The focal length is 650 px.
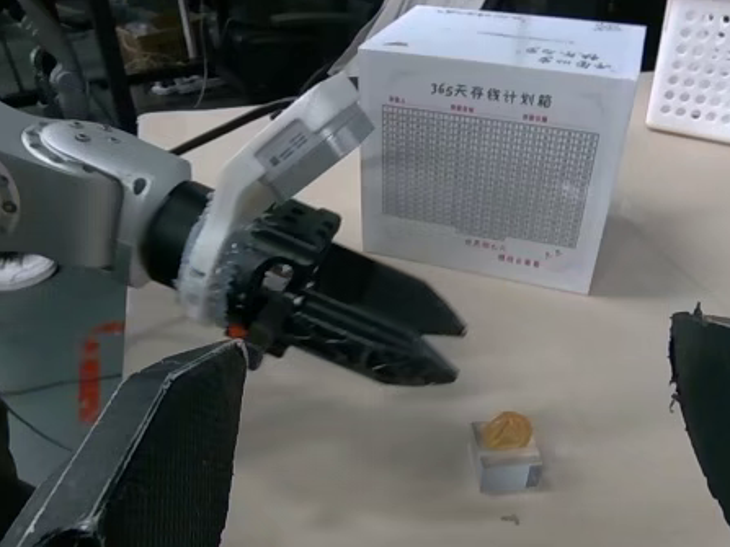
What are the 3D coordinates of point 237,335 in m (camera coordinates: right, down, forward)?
(-0.053, 0.026, 0.272)

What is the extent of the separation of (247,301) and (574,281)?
0.23 metres

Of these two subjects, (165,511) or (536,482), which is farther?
(536,482)

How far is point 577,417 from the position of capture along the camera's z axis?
0.33 metres

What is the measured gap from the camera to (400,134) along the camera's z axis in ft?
1.39

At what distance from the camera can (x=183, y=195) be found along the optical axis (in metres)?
0.28

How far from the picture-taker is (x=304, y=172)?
0.807 ft

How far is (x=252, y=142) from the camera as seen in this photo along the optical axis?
24.5cm

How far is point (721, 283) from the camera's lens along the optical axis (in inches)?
16.70

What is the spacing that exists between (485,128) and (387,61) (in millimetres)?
75

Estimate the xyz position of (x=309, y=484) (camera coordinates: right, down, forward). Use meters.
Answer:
(-0.026, 0.100, 0.301)

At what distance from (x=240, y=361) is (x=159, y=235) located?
0.19 metres

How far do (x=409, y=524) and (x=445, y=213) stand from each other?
0.22 metres

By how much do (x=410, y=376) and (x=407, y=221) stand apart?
0.674 ft

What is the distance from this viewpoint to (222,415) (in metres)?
0.09

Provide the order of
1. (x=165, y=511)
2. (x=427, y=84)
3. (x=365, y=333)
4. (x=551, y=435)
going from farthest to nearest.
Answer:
(x=427, y=84)
(x=551, y=435)
(x=365, y=333)
(x=165, y=511)

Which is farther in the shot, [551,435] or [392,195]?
[392,195]

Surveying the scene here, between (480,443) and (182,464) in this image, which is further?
(480,443)

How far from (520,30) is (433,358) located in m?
0.28

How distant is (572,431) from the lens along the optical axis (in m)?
0.32

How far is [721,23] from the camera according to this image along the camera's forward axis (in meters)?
0.56

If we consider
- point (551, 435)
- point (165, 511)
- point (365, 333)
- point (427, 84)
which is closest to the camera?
point (165, 511)

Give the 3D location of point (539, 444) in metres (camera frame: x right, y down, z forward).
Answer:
(0.088, 0.087, 0.316)
